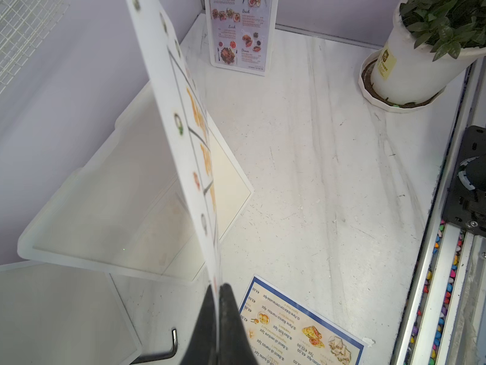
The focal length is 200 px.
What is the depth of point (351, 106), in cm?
47.7
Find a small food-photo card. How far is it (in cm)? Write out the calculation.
Pixel: (239, 35)
Opposite edges: (208, 37), (269, 37)
Apparent size = 269 - 208 = 61 px
Real size ≈ 15.8 cm
Distance from the camera = focal length × real size / apparent size = 200 × 15.8 / 61 = 51.8 cm
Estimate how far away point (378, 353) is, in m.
0.34
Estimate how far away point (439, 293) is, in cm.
34.7
